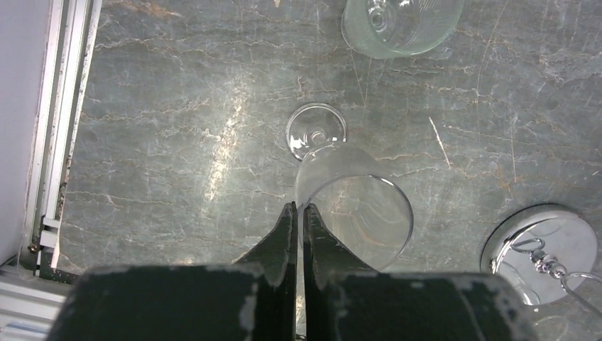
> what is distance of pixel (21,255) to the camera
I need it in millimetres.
about 377 millimetres
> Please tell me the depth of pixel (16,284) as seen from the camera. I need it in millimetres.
about 372 millimetres
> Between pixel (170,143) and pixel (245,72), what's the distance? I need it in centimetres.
about 11.2 centimetres
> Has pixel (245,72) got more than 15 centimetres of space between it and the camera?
yep
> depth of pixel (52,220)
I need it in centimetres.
about 35.4 centimetres
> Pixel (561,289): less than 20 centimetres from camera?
nope
